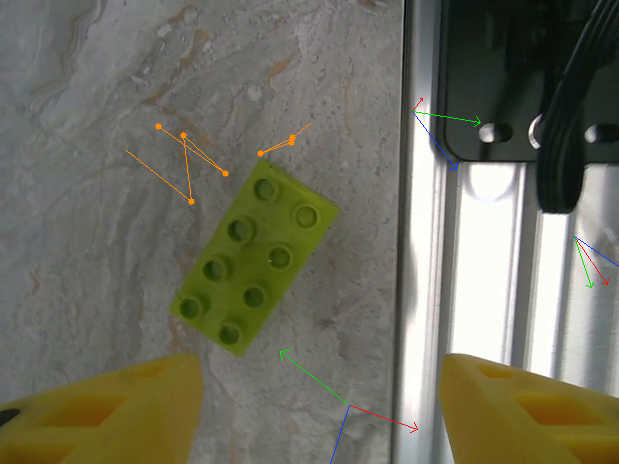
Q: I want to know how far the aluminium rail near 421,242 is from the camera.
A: Maybe 14.4 centimeters.
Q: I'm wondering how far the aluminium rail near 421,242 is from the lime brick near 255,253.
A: Estimated: 6.3 centimeters.
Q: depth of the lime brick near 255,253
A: Roughly 12.9 centimeters.
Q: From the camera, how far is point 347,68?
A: Roughly 13.7 centimeters.
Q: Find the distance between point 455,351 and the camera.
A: 14.8 centimeters, roughly.
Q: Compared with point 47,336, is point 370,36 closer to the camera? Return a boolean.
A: true
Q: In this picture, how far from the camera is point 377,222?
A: It's roughly 14.3 centimeters from the lens.
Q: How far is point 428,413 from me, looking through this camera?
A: About 15.1 centimeters.
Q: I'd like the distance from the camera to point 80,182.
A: Estimated at 15.0 centimeters.
